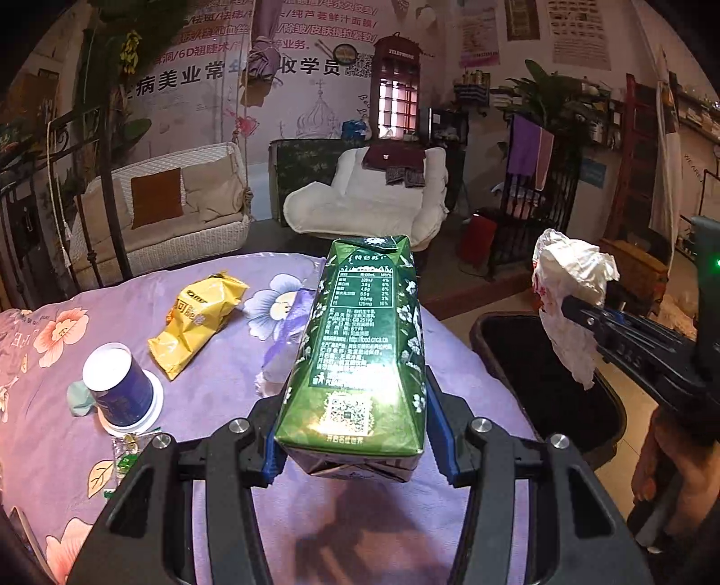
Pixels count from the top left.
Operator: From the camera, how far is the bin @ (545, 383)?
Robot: 41.8 cm
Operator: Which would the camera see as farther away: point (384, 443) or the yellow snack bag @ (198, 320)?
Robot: the yellow snack bag @ (198, 320)
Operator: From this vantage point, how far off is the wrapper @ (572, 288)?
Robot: 16.2 cm
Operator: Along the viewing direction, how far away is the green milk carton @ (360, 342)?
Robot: 9.2 cm
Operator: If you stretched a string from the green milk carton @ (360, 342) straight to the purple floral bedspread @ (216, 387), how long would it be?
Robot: 22.9 cm
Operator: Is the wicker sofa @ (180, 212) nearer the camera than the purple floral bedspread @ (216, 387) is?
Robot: no
